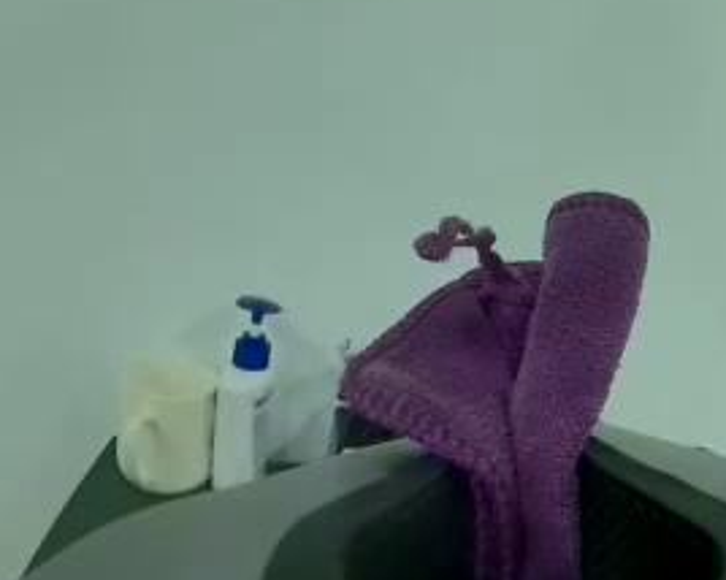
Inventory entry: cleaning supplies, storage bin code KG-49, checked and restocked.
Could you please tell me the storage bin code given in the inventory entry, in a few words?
KG-49

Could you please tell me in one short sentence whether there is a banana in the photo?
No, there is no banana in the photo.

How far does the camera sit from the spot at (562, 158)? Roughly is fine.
Approximately 420 mm.

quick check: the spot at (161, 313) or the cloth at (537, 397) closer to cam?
Closer: the cloth at (537, 397)

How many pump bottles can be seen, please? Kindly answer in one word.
One

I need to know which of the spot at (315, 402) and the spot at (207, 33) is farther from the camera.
Probably the spot at (315, 402).

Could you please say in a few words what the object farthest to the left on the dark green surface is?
A cream-colored mug

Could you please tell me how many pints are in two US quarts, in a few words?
Four pints

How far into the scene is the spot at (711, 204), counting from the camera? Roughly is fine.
The spot at (711, 204) sits about 456 mm away.

